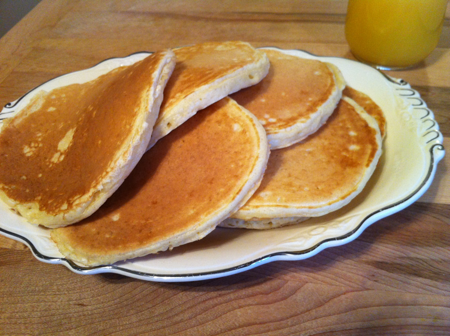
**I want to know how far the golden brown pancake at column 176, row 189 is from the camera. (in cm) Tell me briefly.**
Somewhere near 26.1 centimetres.

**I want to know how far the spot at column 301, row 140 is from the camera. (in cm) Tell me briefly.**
Somewhere near 29.5 centimetres.

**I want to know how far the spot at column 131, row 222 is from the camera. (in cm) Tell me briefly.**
Somewhere near 25.5 centimetres.

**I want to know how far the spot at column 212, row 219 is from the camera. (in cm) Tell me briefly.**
Somewhere near 24.4 centimetres.

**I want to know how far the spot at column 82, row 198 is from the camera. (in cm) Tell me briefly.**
Somewhere near 25.3 centimetres.

